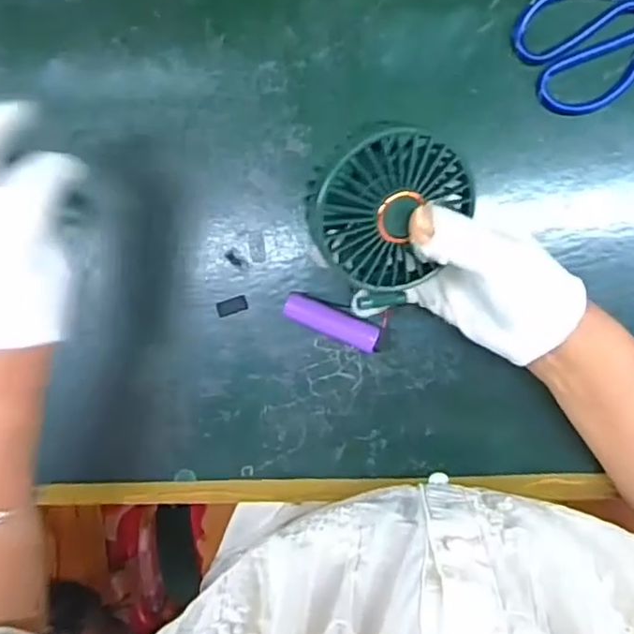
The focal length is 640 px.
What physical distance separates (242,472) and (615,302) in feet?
0.915

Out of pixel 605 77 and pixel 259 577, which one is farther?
pixel 605 77

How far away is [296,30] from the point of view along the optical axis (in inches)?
17.09

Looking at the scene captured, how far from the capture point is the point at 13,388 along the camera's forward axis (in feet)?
1.262

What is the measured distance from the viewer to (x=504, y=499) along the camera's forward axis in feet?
1.208

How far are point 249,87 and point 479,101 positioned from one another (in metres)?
0.158

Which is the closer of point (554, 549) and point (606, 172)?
point (554, 549)

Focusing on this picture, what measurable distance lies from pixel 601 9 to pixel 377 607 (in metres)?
0.376

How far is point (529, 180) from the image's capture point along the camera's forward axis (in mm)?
418

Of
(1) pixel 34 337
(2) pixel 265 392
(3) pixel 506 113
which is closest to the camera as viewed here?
(1) pixel 34 337

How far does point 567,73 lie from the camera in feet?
1.320

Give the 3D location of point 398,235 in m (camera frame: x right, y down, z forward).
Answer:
(0.042, -0.042, 0.326)

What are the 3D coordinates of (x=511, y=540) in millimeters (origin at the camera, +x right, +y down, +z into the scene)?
(98, 112, 329)

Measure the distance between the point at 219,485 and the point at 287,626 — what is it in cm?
19.3

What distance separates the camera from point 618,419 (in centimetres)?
36.7

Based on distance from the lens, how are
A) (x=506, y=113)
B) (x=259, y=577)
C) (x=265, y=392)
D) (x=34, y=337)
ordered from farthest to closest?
(x=265, y=392) → (x=506, y=113) → (x=34, y=337) → (x=259, y=577)

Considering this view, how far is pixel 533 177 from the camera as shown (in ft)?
1.371

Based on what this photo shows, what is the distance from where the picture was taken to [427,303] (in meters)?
0.406

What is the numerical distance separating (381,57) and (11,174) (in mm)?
243

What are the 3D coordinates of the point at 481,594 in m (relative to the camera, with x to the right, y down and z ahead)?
(0.071, 0.119, 0.282)

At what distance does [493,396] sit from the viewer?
43.2cm

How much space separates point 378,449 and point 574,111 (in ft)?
0.849
